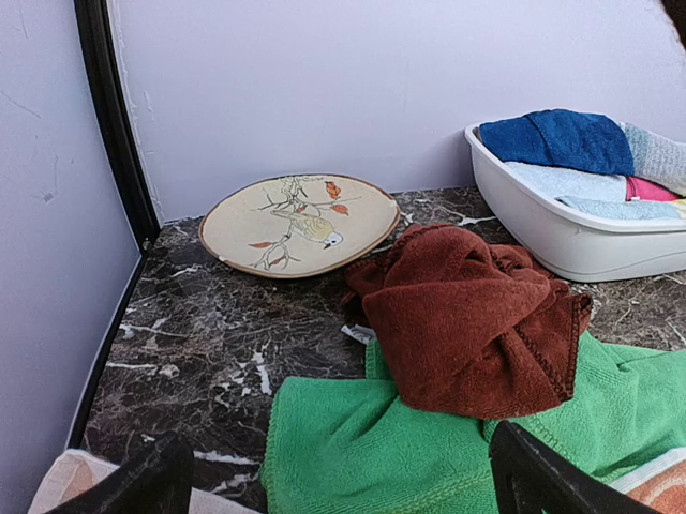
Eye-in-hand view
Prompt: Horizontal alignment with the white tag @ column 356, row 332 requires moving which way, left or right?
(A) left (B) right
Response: B

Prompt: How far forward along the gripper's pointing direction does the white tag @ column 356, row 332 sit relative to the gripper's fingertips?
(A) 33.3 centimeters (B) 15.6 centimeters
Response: B

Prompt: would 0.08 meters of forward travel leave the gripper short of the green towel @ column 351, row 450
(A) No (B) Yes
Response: A

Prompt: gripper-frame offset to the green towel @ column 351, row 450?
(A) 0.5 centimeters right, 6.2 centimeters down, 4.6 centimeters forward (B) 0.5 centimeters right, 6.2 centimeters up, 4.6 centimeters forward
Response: A

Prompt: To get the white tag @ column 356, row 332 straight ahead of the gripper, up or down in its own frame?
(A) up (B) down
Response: B

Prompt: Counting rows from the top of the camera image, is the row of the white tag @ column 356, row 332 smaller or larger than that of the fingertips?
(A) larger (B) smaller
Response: B

